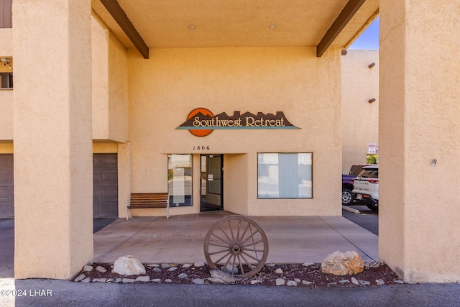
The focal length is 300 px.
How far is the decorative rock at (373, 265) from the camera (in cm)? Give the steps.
Edge pixels: (364, 265), (380, 265)
Real size: about 29.1 cm
Size in pixels = 380 - 364 = 16 px
Distance from the camera = focal length * real size / size in pixels = 300 * 29.1 / 16 = 545.6 cm
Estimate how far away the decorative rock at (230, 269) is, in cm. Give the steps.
Edge pixels: (221, 267), (238, 272)
Real size: about 29.5 cm
Size in pixels = sqrt((238 - 221)^2 + (272 - 267)^2) = 18 px
Distance from the camera = focal length * real size / size in pixels = 300 * 29.5 / 18 = 491.7 cm
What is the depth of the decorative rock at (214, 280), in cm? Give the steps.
Edge pixels: (207, 279), (223, 281)
Real size: about 25.1 cm
Size in pixels = sqrt((223 - 207)^2 + (281 - 279)^2) = 16 px
Distance from the camera = focal length * real size / size in pixels = 300 * 25.1 / 16 = 470.6 cm
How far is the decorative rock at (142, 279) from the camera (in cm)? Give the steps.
Edge pixels: (135, 279), (150, 278)
Real size: about 23.3 cm
Size in pixels = sqrt((150 - 135)^2 + (279 - 278)^2) = 15 px
Distance from the camera = focal length * real size / size in pixels = 300 * 23.3 / 15 = 466.0 cm
